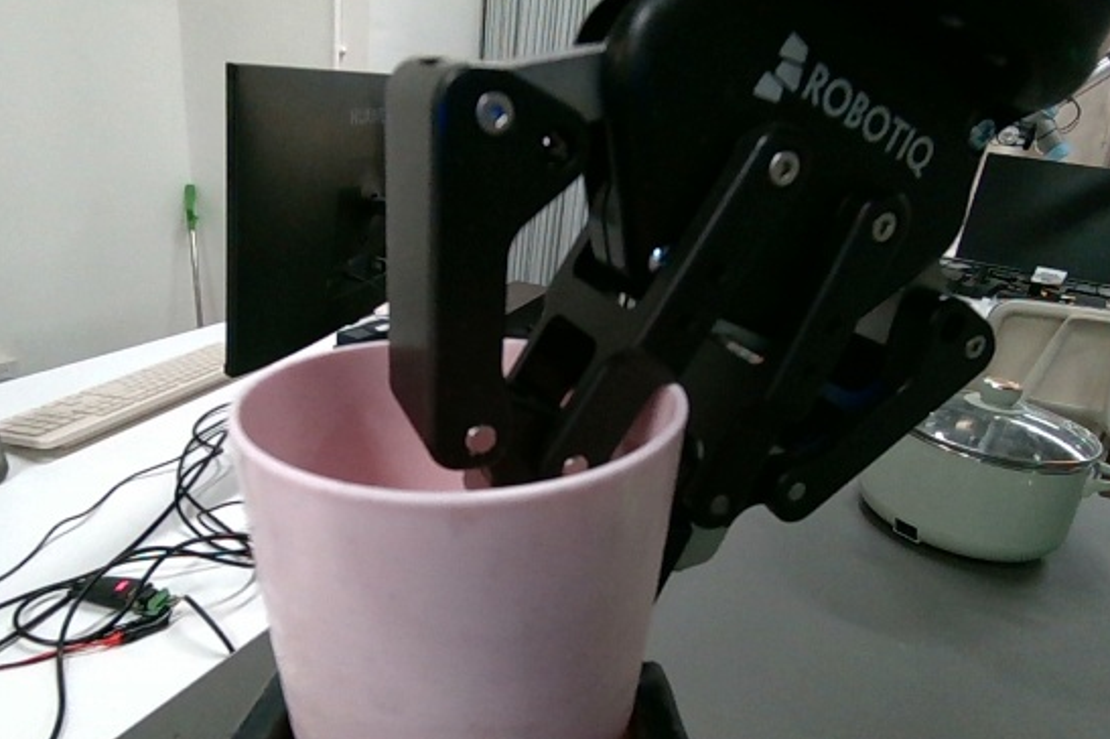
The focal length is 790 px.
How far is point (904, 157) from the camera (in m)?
0.139
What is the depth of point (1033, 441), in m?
0.883
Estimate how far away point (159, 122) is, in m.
2.366
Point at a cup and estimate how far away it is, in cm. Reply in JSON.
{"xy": [463, 612], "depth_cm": 9.2}
